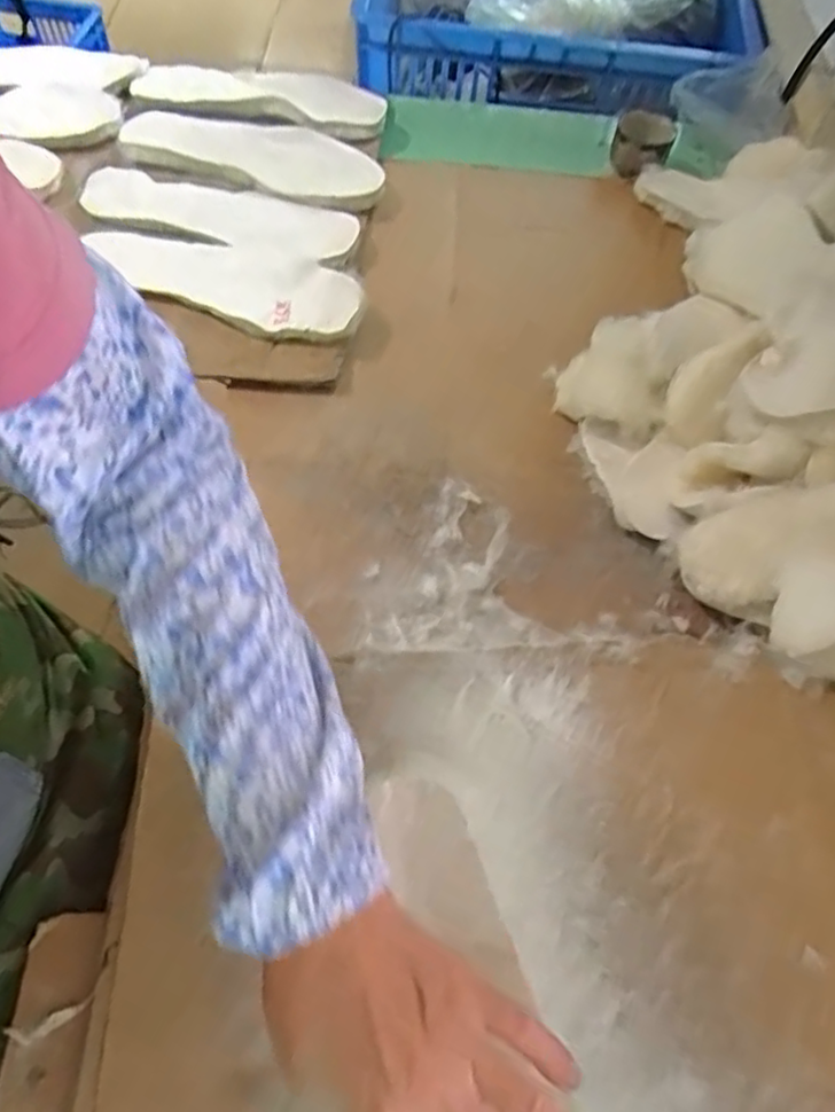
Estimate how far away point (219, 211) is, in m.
0.70
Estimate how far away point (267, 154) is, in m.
0.74
